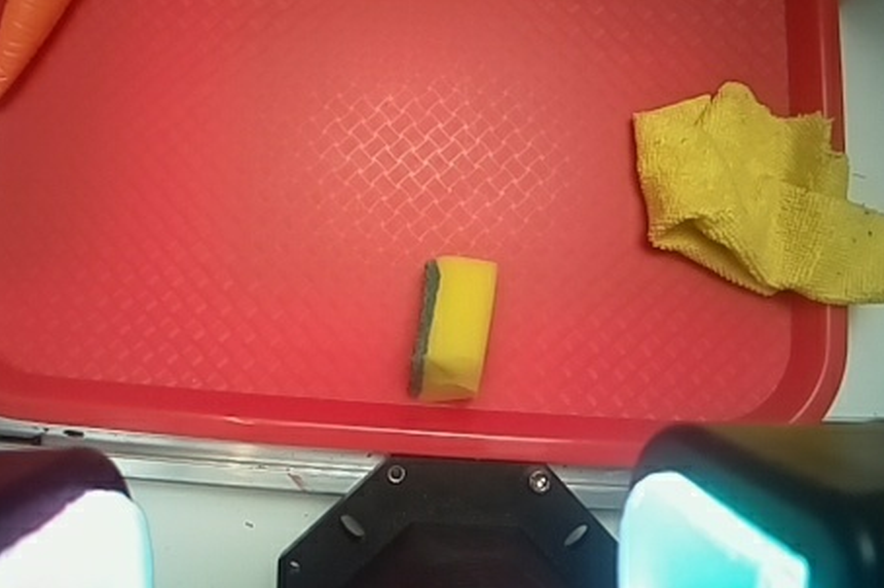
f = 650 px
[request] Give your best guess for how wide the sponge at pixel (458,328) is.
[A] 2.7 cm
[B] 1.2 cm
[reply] A
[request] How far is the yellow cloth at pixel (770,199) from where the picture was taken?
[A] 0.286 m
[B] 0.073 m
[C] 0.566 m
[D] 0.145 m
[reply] A
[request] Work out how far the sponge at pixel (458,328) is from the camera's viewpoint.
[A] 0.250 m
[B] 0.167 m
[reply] A
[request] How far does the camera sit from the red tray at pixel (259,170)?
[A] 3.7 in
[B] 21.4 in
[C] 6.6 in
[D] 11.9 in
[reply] D
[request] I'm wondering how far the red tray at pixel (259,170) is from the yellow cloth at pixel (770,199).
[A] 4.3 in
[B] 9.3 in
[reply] B
